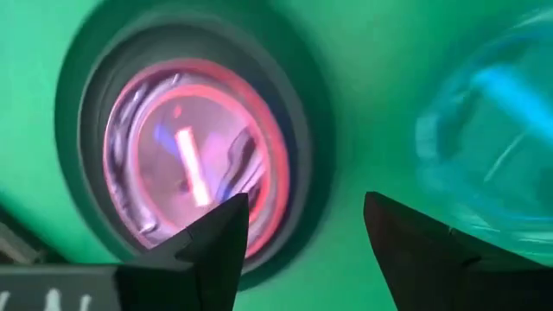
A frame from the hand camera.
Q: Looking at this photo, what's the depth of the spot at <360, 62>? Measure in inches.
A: 7in
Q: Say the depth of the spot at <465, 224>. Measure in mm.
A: 180mm
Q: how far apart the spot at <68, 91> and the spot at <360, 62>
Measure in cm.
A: 24cm
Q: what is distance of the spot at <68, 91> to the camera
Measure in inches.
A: 9in
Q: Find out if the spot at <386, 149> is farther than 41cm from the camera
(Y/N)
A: N
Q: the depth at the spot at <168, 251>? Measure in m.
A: 0.06m
